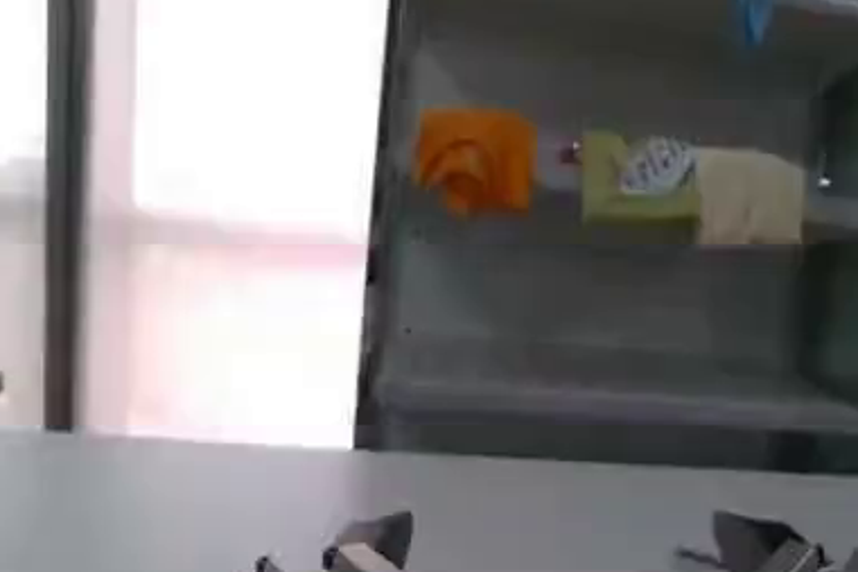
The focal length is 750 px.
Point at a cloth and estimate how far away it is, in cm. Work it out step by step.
Position in the image: (477, 145)
Edges: (414, 158), (534, 166)
Size in pixels = √((534 − 414)² + (166 − 158)²) = 120 px
Real size ≈ 18.2 cm
Depth = focal length × real size / size in pixels = 750 × 18.2 / 120 = 113.8 cm
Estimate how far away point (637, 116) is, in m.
1.58
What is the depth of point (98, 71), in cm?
160.3
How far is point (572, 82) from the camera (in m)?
1.54
